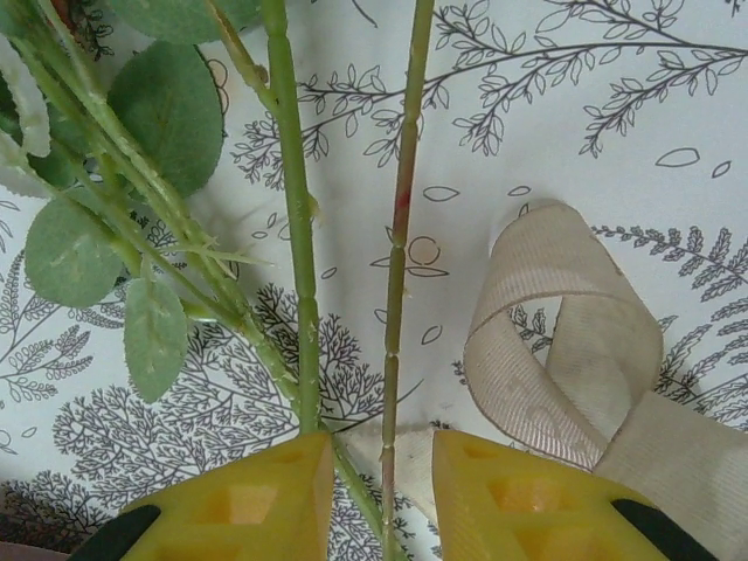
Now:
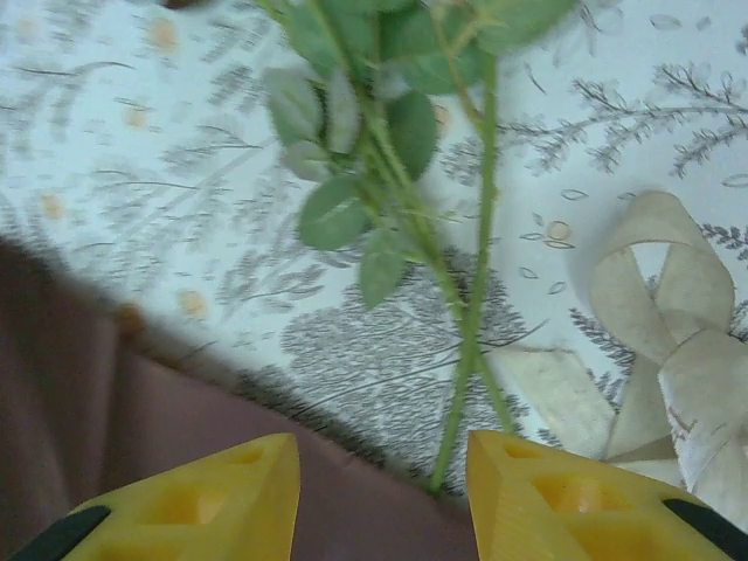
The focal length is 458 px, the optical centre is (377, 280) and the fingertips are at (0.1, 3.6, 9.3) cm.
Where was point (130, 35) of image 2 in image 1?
out of view
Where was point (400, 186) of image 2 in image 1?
[164, 203]
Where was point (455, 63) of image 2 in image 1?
out of view
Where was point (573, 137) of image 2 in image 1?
[429, 99]
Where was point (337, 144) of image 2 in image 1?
[32, 141]
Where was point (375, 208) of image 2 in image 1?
[126, 246]
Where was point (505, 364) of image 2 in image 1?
[371, 445]
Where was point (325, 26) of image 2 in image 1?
out of view
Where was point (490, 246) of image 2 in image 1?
[320, 285]
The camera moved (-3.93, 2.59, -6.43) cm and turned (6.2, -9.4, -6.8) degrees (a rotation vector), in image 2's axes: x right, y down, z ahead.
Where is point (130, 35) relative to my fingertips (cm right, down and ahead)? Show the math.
Same point in image 1: out of view, so can't triangulate
Estimated depth ~ 22.4 cm
Right of the camera ~ -12.3 cm
Down from the camera ~ -12.1 cm
Offset = (right, down, depth) - fingertips = (-12.3, -12.1, 22.4) - (0.1, 3.6, 9.3) = (-12.4, -15.7, 13.1) cm
Would the fingertips close on that exact spot? no
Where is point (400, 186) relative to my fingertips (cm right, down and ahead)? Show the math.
Same point in image 1: (164, 203)
Lens distortion: small
Corrected for the turn = (164, 203) rotated by (-6.2, 9.4, 6.8) degrees = (259, 238)
Parallax in x = 259 - 400 = -141 px
Pixels from centre = 259 - 377 = -118 px
Depth = (focal length * move right - pixels from centre * move ahead) / parallax = (458 * (-3.93) - (-118) * (-6.43)) / (-141) = (-1799.94 - 758.74) / (-141) = -2558.68 / (-141) = 18.1 cm
Right of the camera = (x - centre x) * depth / focal length = (400 - 377) * 18.1 / 458 = 0.9 cm
Down from the camera = (y - centre y) * depth / focal length = (186 - 280) * 18.1 / 458 = -3.7 cm
Offset = (right, down, depth) - fingertips = (0.9, -3.7, 18.1) - (0.1, 3.6, 9.3) = (0.8, -7.3, 8.8) cm
Would the fingertips close on that exact spot? no
